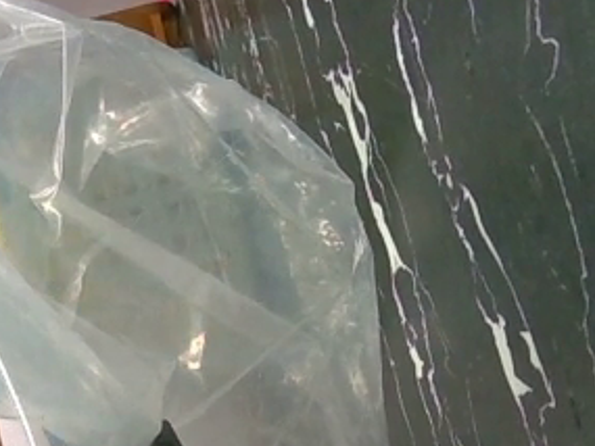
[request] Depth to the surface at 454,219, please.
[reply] about 16.9 centimetres
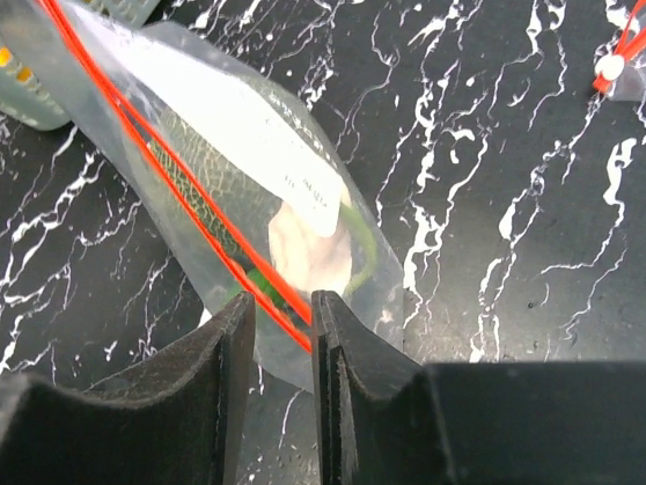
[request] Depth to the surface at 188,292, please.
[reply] about 36.3 centimetres
